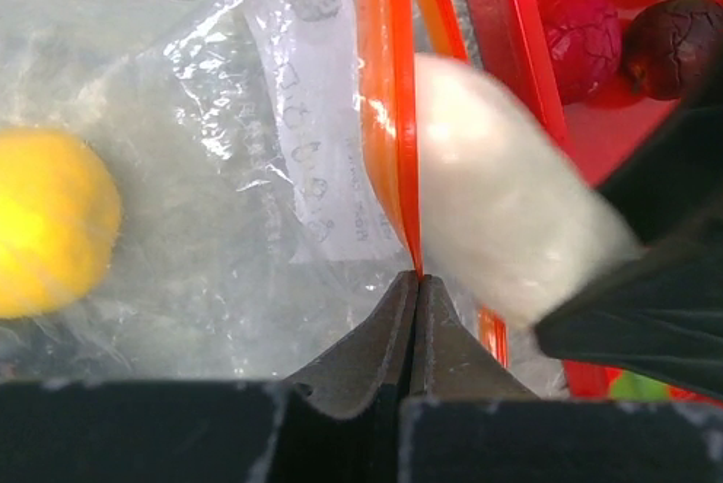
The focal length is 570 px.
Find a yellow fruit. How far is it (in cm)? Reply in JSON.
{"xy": [41, 223], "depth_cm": 21.2}
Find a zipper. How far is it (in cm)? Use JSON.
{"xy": [385, 56], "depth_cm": 12.8}
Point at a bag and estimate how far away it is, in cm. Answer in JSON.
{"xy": [200, 158], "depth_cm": 29.1}
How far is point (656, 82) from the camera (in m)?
0.361
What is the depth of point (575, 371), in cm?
37.6
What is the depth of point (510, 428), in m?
0.032
